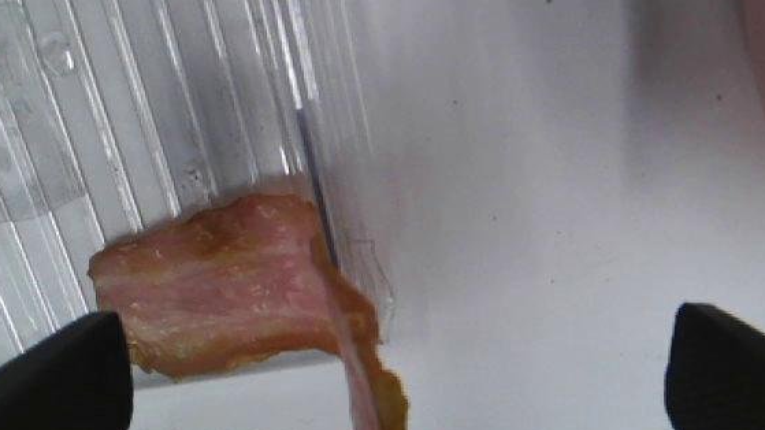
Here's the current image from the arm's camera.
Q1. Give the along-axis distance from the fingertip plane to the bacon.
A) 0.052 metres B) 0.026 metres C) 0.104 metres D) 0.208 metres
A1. A) 0.052 metres

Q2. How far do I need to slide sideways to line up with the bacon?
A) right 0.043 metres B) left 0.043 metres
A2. B) left 0.043 metres

